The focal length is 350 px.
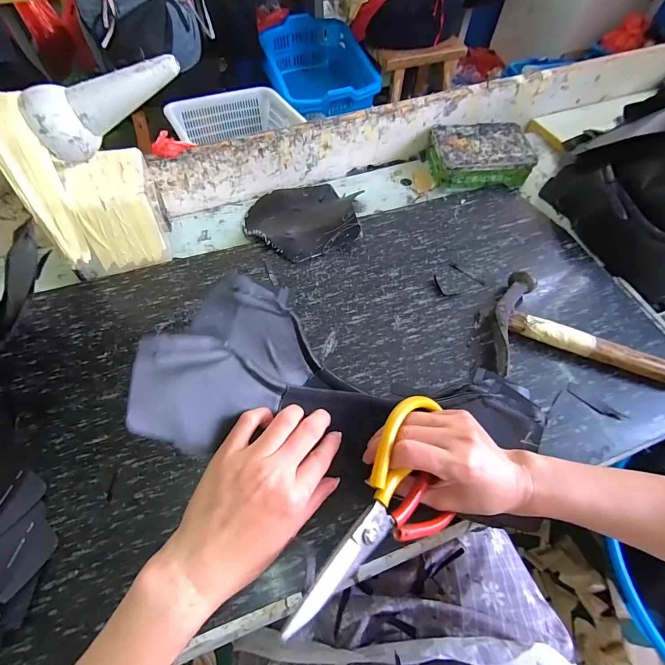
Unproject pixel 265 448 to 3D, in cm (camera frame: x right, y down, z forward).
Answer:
(-4.7, 8.0, 23.9)

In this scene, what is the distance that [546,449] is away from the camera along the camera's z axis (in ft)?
1.215

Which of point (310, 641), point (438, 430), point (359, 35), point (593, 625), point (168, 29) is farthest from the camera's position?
point (359, 35)

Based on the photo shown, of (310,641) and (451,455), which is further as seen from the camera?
(310,641)

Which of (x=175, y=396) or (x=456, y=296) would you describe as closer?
(x=175, y=396)

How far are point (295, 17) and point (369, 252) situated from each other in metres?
1.747

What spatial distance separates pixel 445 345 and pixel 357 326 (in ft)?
0.351

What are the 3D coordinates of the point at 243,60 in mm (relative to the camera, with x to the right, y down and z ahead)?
(-398, -1206, 1556)

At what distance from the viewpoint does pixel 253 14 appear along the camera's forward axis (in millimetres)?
1428

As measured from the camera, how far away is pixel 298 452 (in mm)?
249

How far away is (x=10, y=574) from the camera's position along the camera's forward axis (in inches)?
10.94

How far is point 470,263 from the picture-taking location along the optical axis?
491mm

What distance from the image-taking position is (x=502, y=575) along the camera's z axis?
0.437 m

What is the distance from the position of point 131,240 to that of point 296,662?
555 millimetres

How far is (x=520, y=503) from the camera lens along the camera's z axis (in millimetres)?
282

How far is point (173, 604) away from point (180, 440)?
0.095m

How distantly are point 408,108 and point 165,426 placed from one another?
59.2 cm

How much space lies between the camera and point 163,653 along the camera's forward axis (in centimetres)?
19.9

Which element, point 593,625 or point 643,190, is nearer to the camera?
point 643,190

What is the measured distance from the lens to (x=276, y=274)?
0.465 meters

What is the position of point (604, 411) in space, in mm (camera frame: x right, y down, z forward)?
(293, 86, 391)

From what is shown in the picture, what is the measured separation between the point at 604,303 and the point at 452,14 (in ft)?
5.494

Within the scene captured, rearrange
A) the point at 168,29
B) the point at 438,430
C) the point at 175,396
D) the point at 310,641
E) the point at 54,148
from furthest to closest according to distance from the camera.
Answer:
the point at 168,29 → the point at 310,641 → the point at 54,148 → the point at 438,430 → the point at 175,396
